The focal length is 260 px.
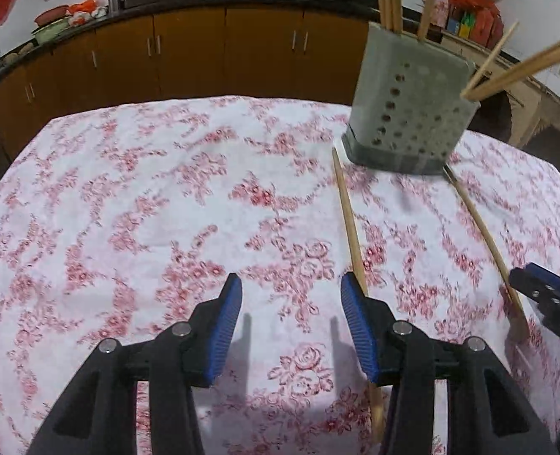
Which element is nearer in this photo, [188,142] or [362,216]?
[362,216]

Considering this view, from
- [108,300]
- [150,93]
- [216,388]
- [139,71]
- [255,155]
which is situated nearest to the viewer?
[216,388]

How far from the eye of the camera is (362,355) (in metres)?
0.084

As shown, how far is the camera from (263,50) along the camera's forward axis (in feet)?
3.577

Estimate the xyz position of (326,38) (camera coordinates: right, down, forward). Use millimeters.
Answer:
(223, -952, 1038)

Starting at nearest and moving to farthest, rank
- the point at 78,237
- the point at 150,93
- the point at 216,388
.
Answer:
the point at 216,388
the point at 78,237
the point at 150,93

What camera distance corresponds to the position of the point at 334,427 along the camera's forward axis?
0.115 m

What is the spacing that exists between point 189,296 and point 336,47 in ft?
4.528

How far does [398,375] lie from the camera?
6.3cm

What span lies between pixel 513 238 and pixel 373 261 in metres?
0.207

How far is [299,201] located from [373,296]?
0.101m

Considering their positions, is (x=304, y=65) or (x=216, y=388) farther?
(x=304, y=65)

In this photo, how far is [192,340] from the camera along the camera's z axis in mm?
78

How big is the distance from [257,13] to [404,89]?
3.893ft

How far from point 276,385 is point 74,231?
0.209 meters

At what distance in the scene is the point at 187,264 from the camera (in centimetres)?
17.6

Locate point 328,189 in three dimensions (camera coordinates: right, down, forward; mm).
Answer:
(44, -35, 234)

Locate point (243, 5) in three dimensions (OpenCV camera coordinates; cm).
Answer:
(-19.1, -104.6, 88.7)

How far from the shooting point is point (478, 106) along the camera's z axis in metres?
0.191

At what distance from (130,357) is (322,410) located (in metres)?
0.110

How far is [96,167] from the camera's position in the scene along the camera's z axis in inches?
9.16

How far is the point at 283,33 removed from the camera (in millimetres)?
1019

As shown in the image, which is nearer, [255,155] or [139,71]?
[255,155]
